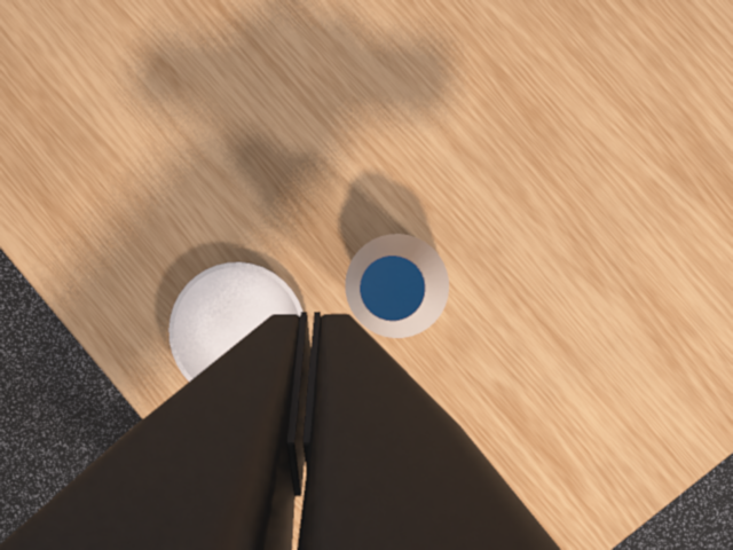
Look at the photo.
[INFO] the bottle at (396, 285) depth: 11.4 inches.
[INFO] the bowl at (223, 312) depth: 16.6 inches.
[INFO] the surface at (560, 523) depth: 15.9 inches.
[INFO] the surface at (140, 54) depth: 16.9 inches.
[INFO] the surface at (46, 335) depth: 51.4 inches.
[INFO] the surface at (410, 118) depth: 16.2 inches.
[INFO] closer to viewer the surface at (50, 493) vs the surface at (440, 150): The surface at (440, 150).
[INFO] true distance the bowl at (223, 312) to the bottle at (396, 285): 6.7 inches.
